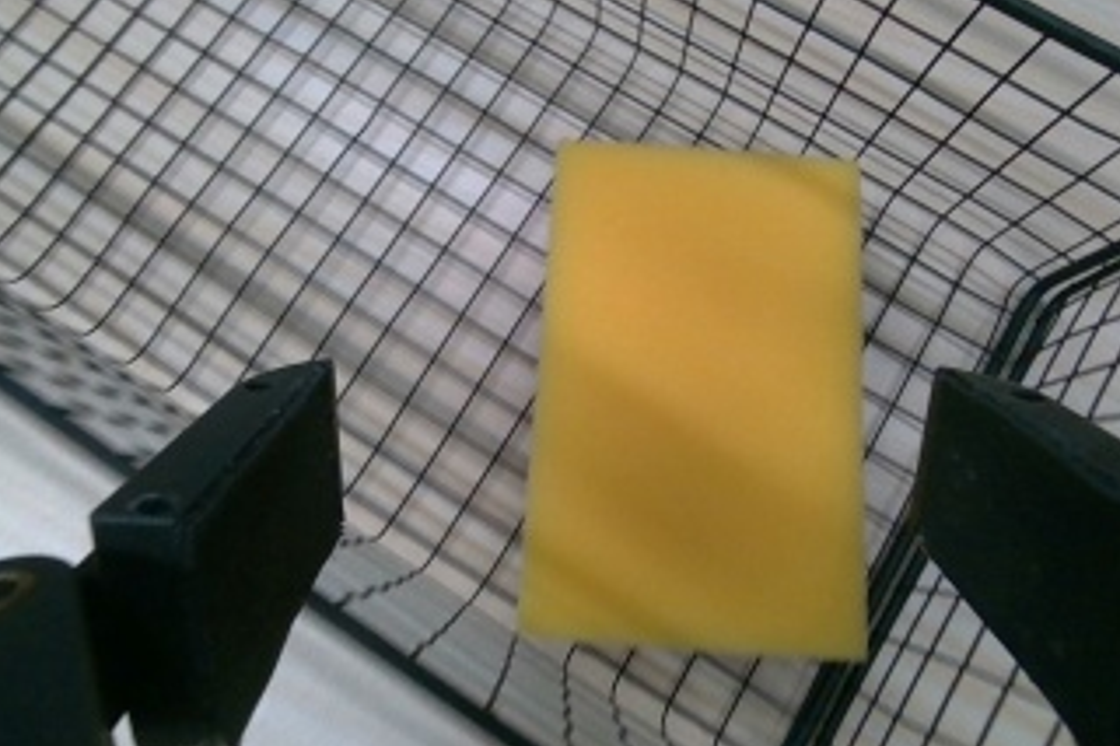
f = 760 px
Q1. How far should the jaws open to grab the yellow sponge in inches? Tell me briefly.
A1. Just about 2.5in.

Q2. Give me a length estimate for the yellow sponge. Report lengths in inches. Tell me briefly.
A2. It measures roughly 4.0in.

Q3. Estimate the camera's range to the yellow sponge. Report lengths in inches. Tell me briefly.
A3. It's about 6.0in away.

